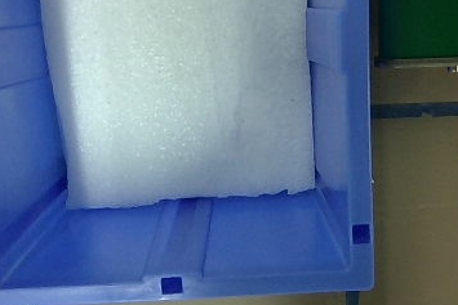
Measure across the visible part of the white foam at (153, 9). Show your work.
Physical size ≈ 16.6 cm
Endpoints: (43, 14), (305, 4)
Apparent size = √((305 − 43)² + (14 − 4)²) = 262 px
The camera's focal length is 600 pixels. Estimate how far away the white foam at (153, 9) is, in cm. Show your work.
Depth = focal length × physical size / apparent size = 600 × 16.6 / 262 = 38.0 cm
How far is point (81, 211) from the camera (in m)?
0.405
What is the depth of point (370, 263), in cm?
30.5
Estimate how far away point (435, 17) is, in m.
0.347
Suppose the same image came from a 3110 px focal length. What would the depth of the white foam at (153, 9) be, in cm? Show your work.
Depth = focal length × physical size / apparent size = 3110 × 16.6 / 262 = 197.0 cm
